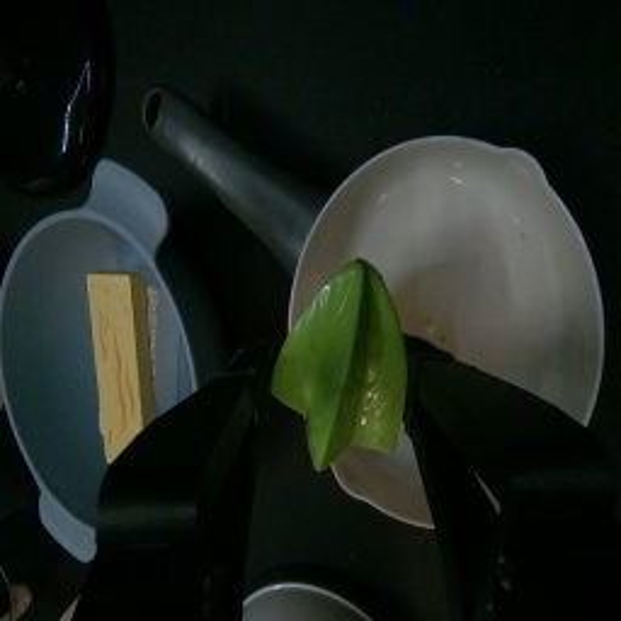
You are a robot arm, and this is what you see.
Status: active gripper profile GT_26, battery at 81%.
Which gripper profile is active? The active gripper profile is GT_26.
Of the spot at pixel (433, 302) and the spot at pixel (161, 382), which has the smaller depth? spot at pixel (433, 302)
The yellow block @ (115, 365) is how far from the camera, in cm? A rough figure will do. 19
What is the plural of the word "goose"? The plural of "goose" is "geese".
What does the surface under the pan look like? It is a dark, nearly black surface.
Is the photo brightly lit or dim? The photo is dim, with much of the scene in shadow.
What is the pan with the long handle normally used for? It is normally used for cooking or frying food on a stove.
